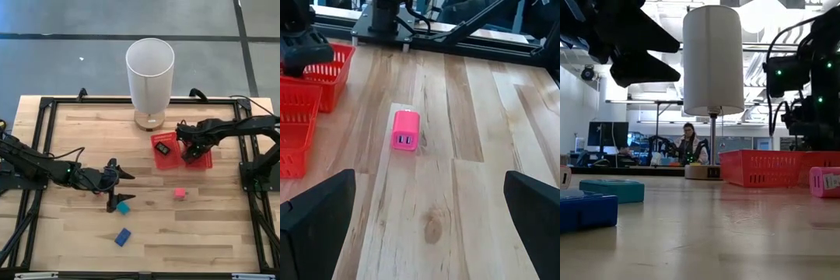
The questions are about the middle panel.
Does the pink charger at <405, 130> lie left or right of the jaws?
left
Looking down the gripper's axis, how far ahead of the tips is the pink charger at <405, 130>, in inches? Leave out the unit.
8
